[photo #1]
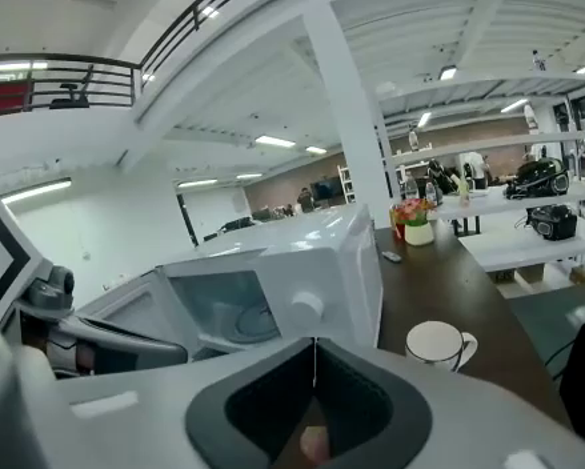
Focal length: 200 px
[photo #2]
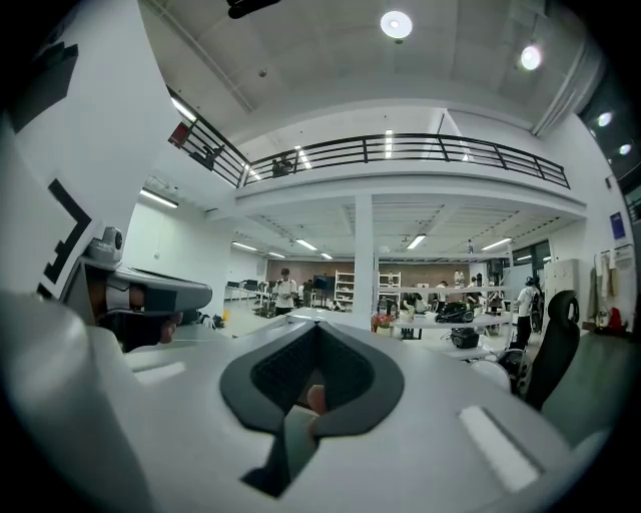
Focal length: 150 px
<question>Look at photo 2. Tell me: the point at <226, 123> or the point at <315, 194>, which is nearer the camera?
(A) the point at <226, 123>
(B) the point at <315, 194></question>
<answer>(B) the point at <315, 194></answer>
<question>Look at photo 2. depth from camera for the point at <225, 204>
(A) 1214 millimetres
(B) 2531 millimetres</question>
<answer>(B) 2531 millimetres</answer>
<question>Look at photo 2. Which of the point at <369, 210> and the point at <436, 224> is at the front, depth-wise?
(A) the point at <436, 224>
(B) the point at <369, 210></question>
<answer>(B) the point at <369, 210></answer>
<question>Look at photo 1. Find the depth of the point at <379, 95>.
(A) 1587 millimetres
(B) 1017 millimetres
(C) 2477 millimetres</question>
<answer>(B) 1017 millimetres</answer>
